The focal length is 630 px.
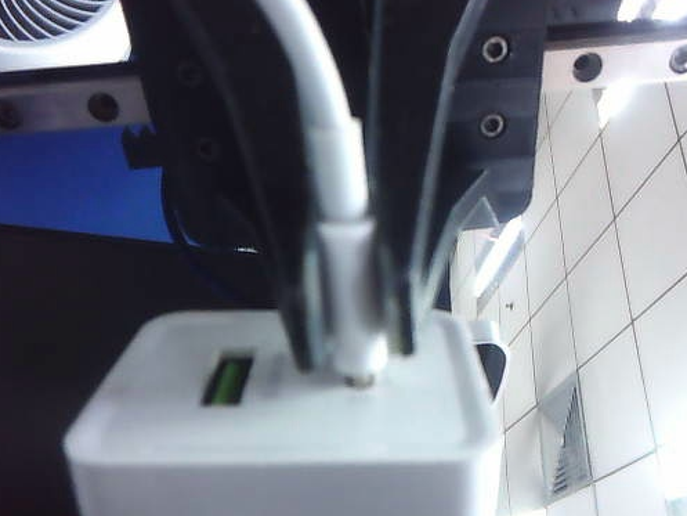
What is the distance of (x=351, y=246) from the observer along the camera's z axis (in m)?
0.085

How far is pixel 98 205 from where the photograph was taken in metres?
0.716

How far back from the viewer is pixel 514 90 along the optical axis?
130 millimetres

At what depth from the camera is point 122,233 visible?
0.702 metres

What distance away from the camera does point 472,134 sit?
133 mm

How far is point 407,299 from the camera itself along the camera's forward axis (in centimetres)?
9.1

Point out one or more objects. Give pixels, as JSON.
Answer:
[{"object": "Type-C charging cable", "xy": [326, 154]}]
